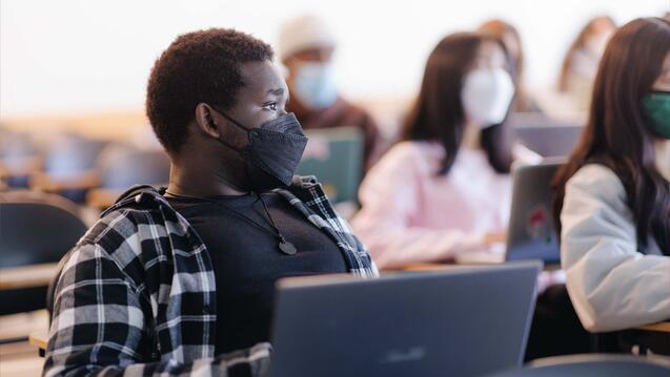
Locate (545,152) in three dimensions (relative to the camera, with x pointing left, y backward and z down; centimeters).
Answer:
(-76, -626, -13)

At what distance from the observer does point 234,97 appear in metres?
2.82

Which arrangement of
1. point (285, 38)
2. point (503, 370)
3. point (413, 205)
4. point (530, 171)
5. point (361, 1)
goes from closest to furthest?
point (503, 370) → point (530, 171) → point (413, 205) → point (285, 38) → point (361, 1)

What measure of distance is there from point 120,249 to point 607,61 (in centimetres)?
163

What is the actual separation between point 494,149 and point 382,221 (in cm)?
46

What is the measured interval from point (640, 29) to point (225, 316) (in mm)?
1492

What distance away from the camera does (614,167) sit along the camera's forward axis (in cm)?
379

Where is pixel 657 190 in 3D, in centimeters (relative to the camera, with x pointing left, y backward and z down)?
(-69, -373, 0)

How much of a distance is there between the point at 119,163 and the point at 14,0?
218cm

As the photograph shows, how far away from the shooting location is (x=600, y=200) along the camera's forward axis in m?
3.74

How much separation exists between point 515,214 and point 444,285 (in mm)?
2347

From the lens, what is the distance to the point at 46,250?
4.85 m

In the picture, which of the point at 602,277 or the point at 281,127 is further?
the point at 602,277

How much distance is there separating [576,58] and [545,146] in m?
3.80

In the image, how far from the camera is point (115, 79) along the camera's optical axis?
11.0 metres

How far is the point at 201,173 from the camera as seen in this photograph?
2.84m

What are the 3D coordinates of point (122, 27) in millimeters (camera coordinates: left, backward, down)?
(1301, -10609, -985)

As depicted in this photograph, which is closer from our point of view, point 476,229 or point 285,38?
point 476,229

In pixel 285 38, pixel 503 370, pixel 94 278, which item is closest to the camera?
pixel 503 370

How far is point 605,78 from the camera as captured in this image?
12.7ft

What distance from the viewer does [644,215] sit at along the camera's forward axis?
3.71m

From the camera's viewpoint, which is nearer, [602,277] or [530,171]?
[602,277]

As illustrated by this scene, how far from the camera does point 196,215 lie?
2.78 metres
